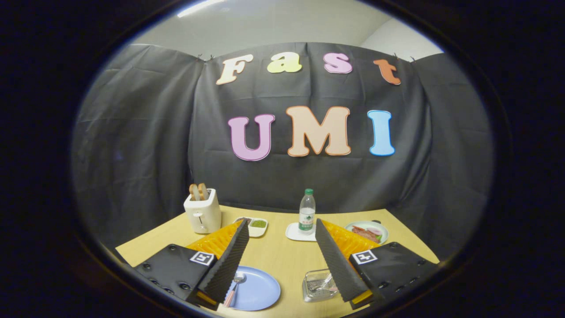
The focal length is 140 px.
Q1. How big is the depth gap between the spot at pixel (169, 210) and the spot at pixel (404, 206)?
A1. 17.0 cm farther.

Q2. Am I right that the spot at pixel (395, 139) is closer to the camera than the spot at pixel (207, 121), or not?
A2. Yes

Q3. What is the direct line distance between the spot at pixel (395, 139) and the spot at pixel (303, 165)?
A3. I get 56.3 cm.

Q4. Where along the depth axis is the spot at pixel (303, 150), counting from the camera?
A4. That's 75.1 cm.

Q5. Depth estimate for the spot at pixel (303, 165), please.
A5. Maybe 75.9 cm.

